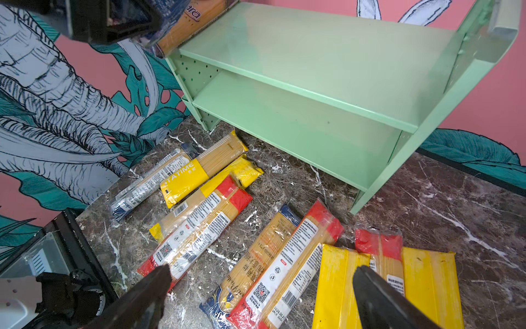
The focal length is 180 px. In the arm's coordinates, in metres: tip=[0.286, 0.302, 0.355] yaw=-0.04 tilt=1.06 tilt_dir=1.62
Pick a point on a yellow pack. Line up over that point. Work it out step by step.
Yellow pack: pixel (335, 310)
Where the gripper would land: (284, 294)
Offset right in the picture ≈ 0.087 m
Offset up in the picture ≈ -0.024 m
Picture right, in the arm's axes = (cos(yaw), sin(yaw)) = (cos(-0.04), sin(-0.04)) = (0.999, -0.040)
Picture up, in the arm's axes = (-sin(yaw), cos(yaw)) = (0.040, 0.999)
Move = offset right × picture right + offset up × picture up = 0.087 × (0.999, -0.040) + (-0.024) × (0.040, 0.999) = (0.086, -0.027) m
New position = tip + move = (0.286, 0.302) + (0.086, -0.027) = (0.372, 0.275) m
Length of the move = √(0.086² + (-0.027)²) = 0.090 m
Lined up before moving (within 0.02 m)? 0.090 ≥ 0.02, so no
